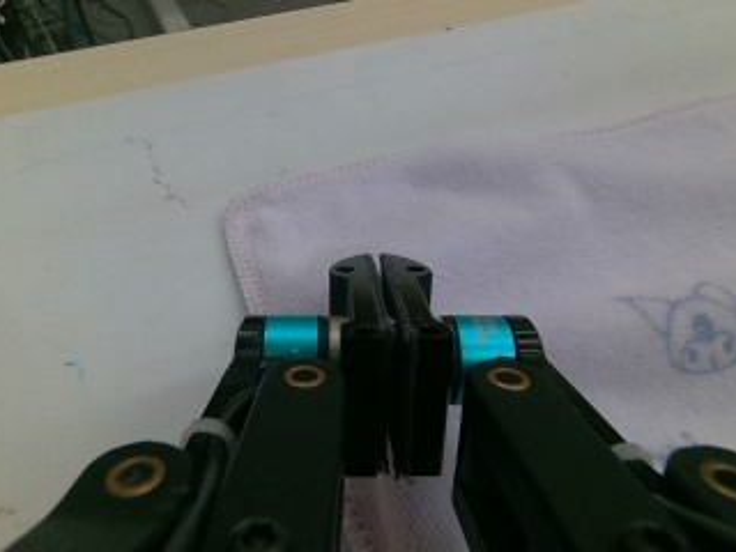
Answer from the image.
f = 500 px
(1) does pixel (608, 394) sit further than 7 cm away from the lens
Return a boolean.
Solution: true
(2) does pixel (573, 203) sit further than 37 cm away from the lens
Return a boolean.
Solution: false
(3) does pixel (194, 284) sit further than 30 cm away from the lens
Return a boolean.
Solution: false
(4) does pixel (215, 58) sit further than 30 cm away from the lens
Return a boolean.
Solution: false
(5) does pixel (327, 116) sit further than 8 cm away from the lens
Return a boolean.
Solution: true
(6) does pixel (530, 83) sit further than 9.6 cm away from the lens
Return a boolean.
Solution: true
